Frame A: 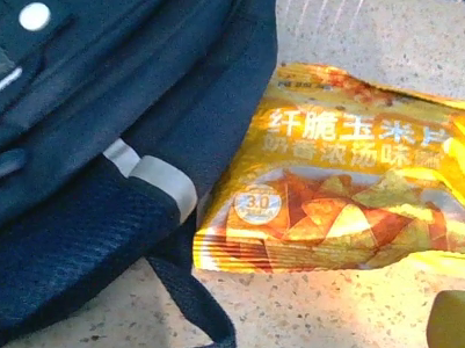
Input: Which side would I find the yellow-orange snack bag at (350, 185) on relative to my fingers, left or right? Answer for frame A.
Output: right
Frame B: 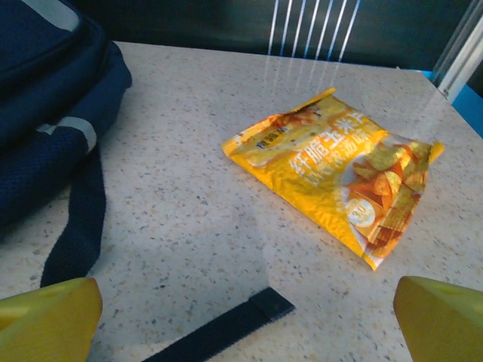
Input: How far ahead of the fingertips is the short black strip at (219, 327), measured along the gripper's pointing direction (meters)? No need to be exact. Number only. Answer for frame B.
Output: 0.04
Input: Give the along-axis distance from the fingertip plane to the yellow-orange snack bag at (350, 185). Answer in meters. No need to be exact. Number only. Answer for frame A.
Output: 0.11
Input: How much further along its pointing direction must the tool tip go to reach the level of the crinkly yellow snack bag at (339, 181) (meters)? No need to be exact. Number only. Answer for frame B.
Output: 0.13
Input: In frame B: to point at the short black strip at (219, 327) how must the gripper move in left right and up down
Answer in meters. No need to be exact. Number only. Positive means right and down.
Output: -0.01, +0.07
